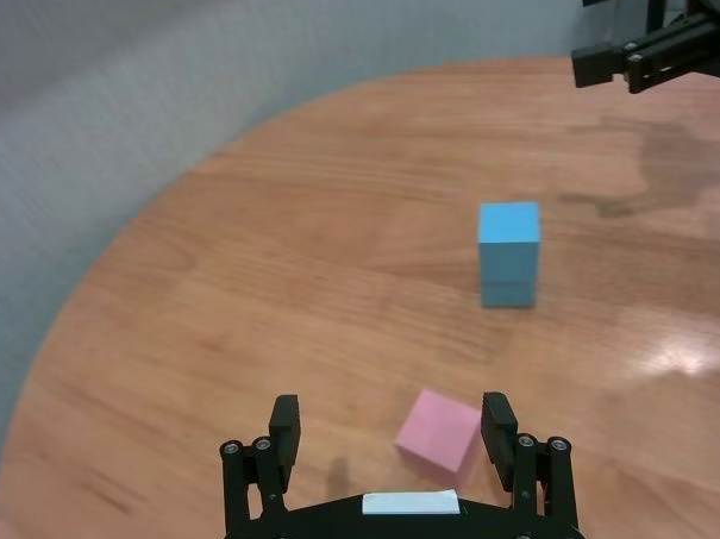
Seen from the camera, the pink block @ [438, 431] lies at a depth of 205 millimeters.
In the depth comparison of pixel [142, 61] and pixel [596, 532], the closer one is pixel [596, 532].
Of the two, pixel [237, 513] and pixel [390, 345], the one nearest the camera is pixel [237, 513].
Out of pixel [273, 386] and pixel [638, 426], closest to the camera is pixel [638, 426].
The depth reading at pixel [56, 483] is 264 millimeters.
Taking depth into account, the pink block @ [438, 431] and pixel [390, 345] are 79 millimeters apart.
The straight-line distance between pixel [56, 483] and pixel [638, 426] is 314 millimeters.
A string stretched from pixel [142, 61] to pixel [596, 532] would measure 467 millimeters.
